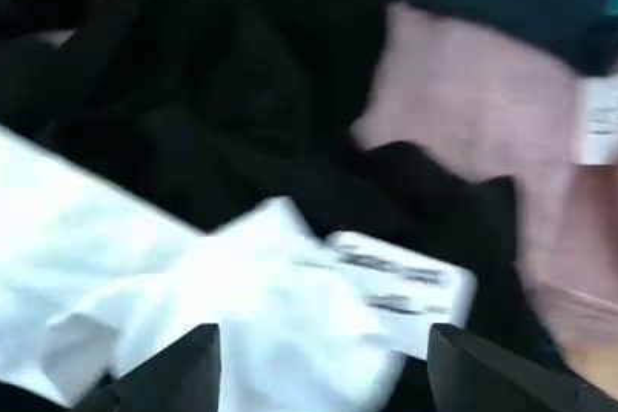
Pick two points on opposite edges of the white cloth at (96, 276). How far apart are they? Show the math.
True size ≈ 7.2 cm
Edges: (54, 400), (125, 192)
Size in pixels = √((125 - 54)² + (400 - 192)²) = 220 px
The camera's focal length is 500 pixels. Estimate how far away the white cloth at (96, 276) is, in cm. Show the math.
Distance = focal length × true size / size in pixels = 500 × 7.2 / 220 = 16.4 cm
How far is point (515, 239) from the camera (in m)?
0.203
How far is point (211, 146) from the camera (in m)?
0.182
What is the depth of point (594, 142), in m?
0.283
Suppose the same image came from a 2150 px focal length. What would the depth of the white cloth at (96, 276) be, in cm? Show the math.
Distance = focal length × true size / size in pixels = 2150 × 7.2 / 220 = 70.4 cm
